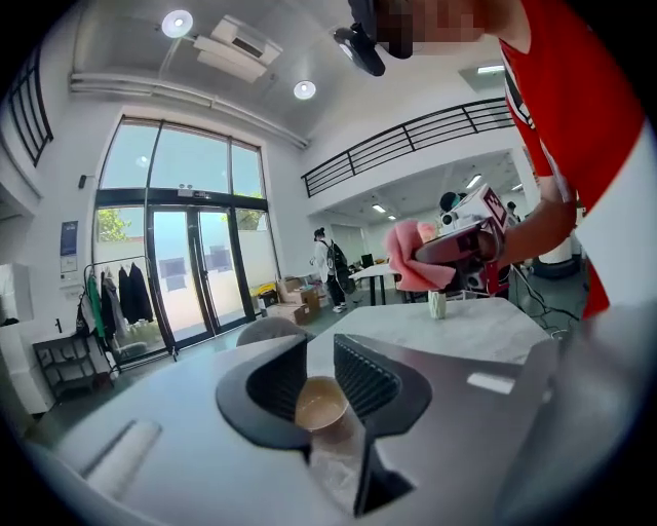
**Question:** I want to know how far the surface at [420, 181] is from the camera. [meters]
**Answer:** 3.693 meters.

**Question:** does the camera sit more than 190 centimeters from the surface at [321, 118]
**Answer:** Yes.

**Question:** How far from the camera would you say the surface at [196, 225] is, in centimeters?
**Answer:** 238.4 centimeters.

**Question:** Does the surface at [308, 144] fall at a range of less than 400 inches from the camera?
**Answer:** Yes.

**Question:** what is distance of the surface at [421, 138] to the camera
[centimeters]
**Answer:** 275.9 centimeters.

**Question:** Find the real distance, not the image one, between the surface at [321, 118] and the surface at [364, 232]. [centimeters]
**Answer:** 558.8 centimeters.

